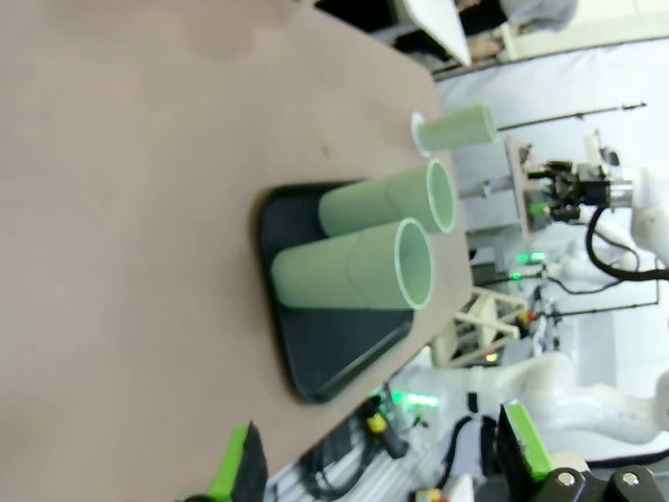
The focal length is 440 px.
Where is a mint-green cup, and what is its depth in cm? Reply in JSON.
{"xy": [380, 267], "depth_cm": 38.8}
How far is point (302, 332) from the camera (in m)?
0.511
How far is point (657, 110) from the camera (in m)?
2.356
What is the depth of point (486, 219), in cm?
280.4
